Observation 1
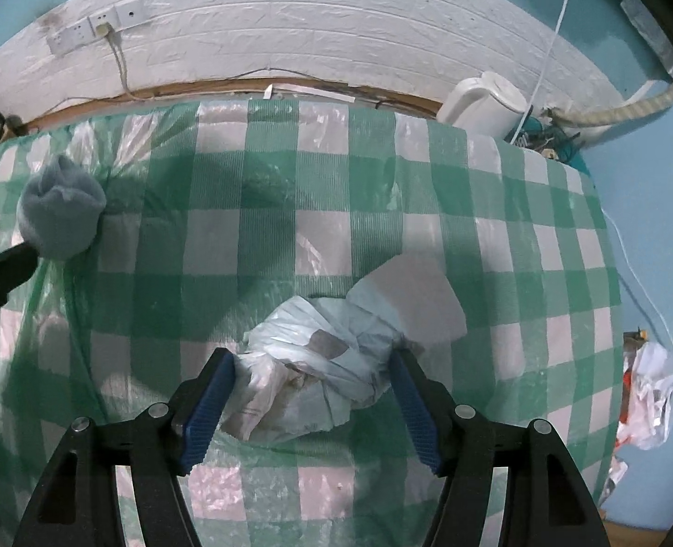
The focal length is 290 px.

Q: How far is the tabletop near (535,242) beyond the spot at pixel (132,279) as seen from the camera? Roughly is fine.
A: 5 centimetres.
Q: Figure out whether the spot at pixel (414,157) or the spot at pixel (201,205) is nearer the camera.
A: The spot at pixel (201,205).
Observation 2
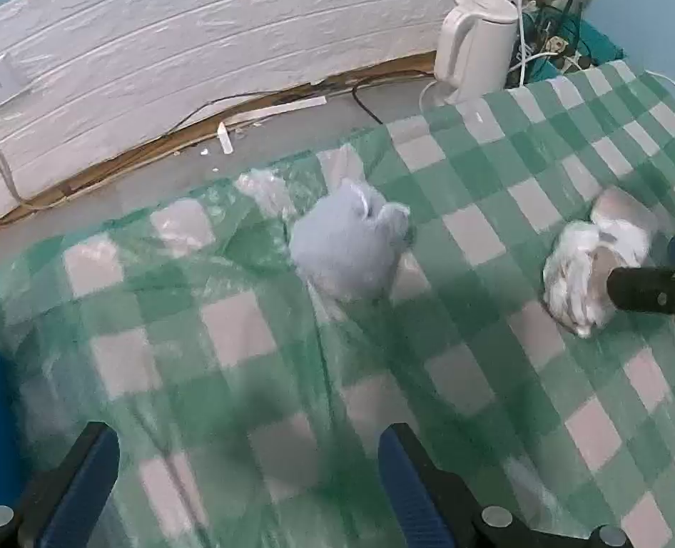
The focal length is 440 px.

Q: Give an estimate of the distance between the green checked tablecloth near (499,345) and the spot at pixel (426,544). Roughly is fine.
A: 17 centimetres.
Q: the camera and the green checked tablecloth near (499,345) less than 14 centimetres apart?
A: No.
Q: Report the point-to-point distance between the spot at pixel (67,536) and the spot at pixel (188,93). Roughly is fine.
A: 78 centimetres.
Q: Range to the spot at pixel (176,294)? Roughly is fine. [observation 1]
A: 13 centimetres.
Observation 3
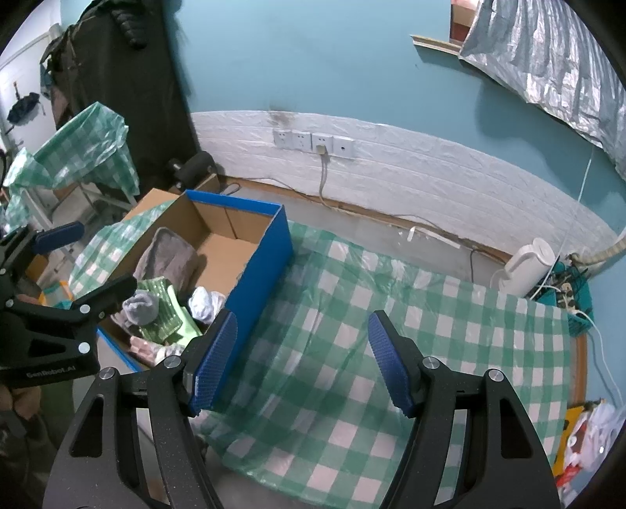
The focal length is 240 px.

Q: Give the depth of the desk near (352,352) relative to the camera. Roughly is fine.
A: 32 centimetres.
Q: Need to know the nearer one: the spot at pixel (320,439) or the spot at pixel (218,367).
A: The spot at pixel (218,367).
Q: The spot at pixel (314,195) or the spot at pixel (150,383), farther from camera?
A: The spot at pixel (314,195).
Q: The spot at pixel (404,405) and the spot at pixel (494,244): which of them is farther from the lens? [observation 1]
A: The spot at pixel (494,244).
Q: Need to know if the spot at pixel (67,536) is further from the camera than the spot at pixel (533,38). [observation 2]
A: No.
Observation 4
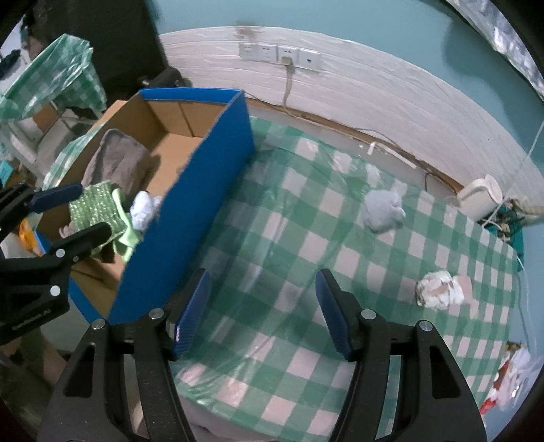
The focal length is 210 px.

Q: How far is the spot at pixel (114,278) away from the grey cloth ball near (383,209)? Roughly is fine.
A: 38 centimetres.
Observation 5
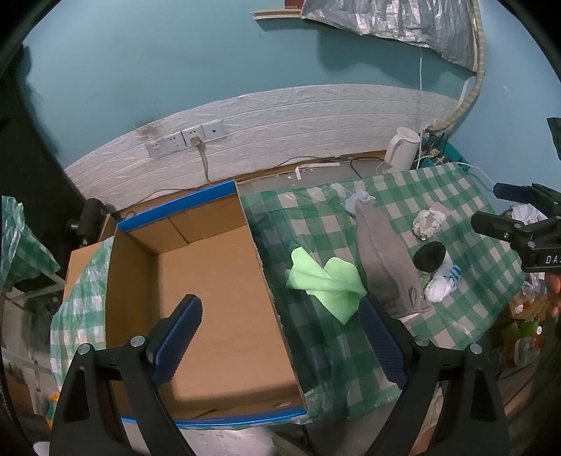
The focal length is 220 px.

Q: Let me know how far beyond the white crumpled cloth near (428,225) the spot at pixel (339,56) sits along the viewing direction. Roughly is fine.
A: 23 centimetres.
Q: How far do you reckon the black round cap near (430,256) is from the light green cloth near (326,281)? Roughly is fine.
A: 19 centimetres.
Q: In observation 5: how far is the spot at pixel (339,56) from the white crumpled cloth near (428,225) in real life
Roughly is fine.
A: 69 centimetres.
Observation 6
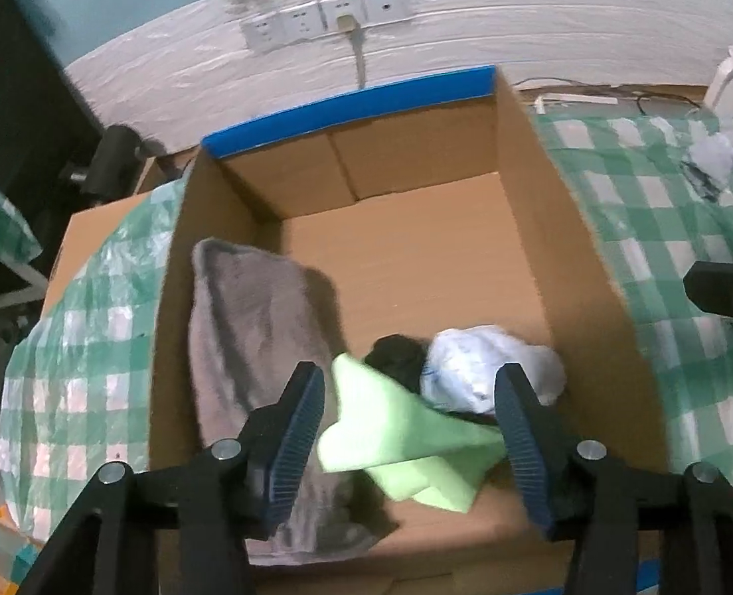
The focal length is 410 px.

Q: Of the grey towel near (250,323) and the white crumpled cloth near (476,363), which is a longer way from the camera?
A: The grey towel.
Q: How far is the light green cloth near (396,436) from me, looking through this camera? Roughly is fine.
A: 20 centimetres.
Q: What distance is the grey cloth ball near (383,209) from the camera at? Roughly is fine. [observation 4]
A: 22 centimetres.
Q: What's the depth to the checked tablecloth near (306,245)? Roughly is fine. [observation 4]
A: 26 centimetres.
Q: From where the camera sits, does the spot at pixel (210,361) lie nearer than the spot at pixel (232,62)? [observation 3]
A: Yes.
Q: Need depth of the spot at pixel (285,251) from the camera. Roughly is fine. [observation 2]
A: 23 centimetres.
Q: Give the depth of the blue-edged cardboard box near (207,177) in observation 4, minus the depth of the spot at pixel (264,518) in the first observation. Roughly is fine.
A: 11 centimetres.
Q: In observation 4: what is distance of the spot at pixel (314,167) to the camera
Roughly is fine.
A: 29 centimetres.
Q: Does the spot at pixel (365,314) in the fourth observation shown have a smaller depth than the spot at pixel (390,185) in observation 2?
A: Yes.
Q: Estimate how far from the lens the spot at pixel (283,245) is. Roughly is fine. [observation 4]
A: 25 centimetres.
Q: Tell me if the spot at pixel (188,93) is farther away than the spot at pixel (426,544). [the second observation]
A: Yes.
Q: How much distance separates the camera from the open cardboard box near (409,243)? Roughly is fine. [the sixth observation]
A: 32 centimetres.
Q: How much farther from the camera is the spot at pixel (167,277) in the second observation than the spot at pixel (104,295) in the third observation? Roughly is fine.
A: 11 centimetres.
